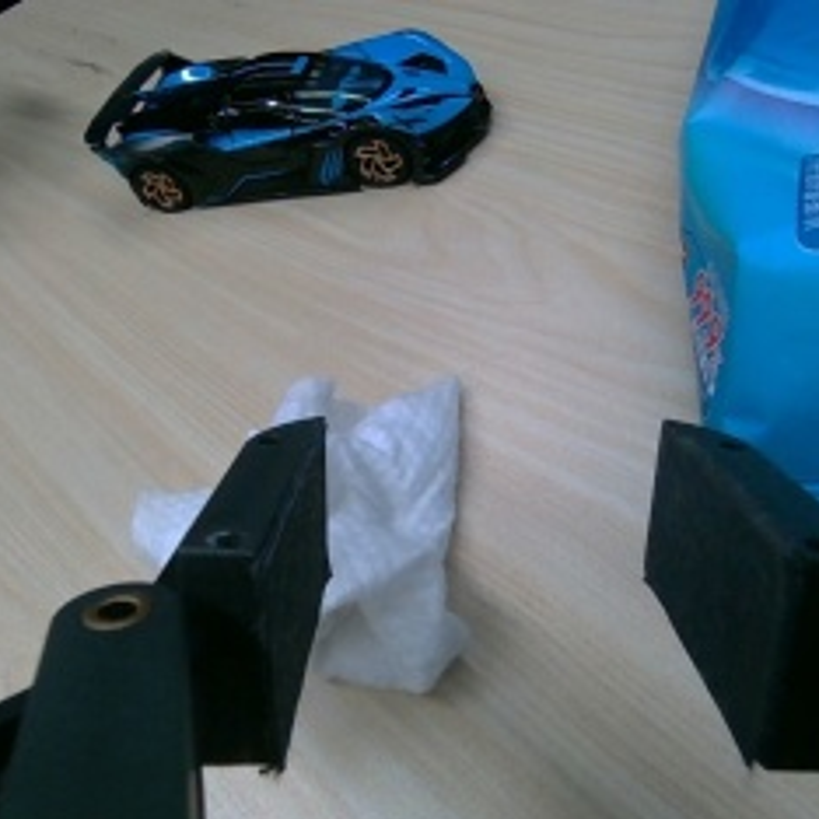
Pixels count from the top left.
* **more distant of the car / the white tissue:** car
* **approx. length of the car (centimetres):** 15.0
